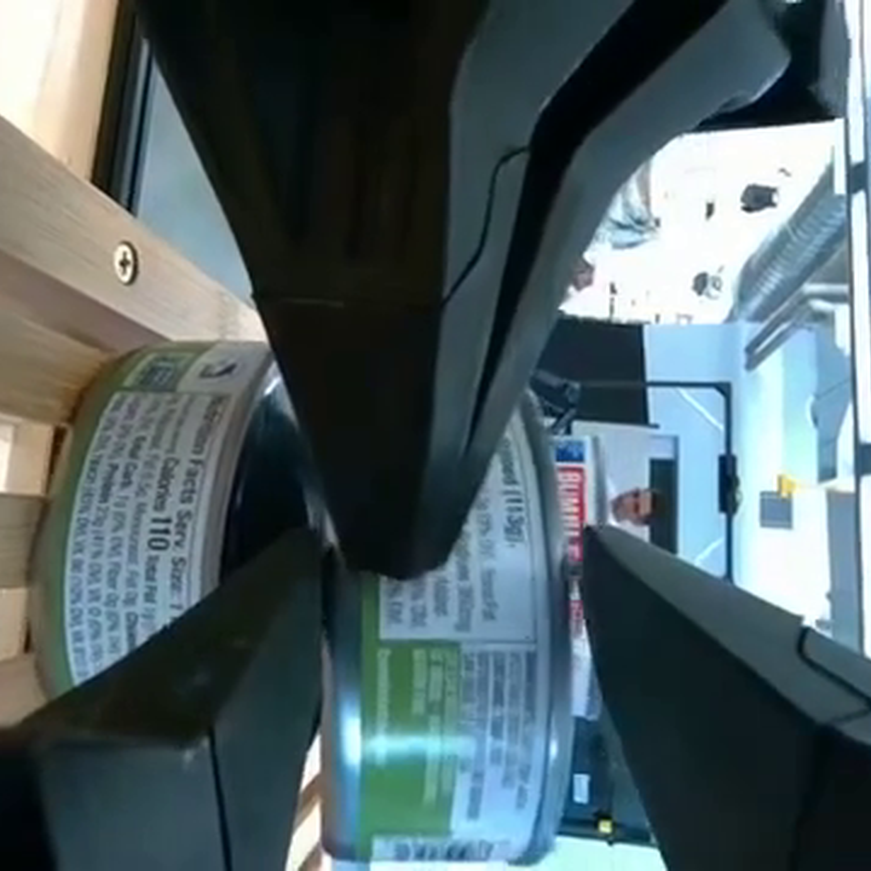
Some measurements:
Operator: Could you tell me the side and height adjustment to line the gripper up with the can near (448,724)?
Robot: Right: 0.000 meters; down: 0.014 meters
